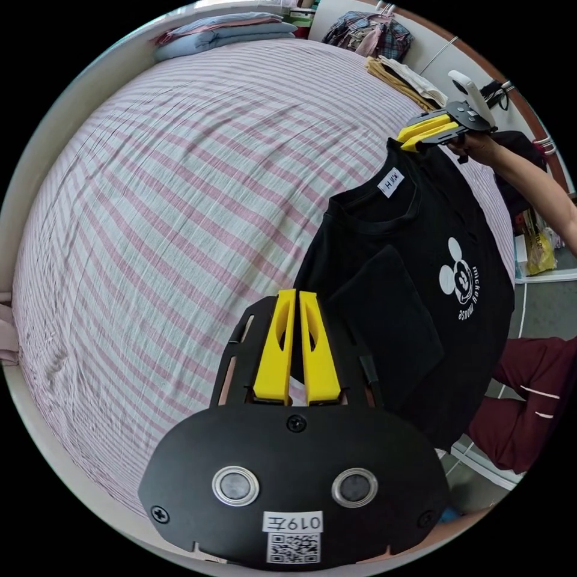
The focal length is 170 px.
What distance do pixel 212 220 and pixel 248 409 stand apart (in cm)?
20.2

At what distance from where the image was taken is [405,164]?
211mm

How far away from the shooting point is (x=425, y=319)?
21.8 centimetres

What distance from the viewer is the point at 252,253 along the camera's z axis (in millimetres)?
192

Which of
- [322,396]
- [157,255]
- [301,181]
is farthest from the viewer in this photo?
[301,181]

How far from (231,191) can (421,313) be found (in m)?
0.322

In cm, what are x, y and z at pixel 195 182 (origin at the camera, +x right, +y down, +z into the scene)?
(-12.7, -14.7, 17.7)

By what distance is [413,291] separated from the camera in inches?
8.38

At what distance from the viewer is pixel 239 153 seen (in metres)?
0.183

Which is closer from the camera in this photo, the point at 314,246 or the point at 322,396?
the point at 322,396

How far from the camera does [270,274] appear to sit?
0.654ft

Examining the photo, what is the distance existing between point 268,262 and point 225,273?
0.174 feet

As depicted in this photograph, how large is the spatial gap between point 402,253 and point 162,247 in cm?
32.4

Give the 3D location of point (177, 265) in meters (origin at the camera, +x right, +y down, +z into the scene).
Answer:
(-0.138, -0.033, 0.177)

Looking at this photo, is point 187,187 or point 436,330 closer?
point 187,187

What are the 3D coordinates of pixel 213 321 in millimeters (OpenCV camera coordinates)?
(-91, 34, 185)

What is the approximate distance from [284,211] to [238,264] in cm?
8.6

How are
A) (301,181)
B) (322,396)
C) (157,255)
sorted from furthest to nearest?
(301,181) > (157,255) > (322,396)

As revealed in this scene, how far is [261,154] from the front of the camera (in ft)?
0.615

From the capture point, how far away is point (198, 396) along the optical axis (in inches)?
7.07

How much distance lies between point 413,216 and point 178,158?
1.218 ft

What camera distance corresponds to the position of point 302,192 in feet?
0.651

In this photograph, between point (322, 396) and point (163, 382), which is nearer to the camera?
point (322, 396)
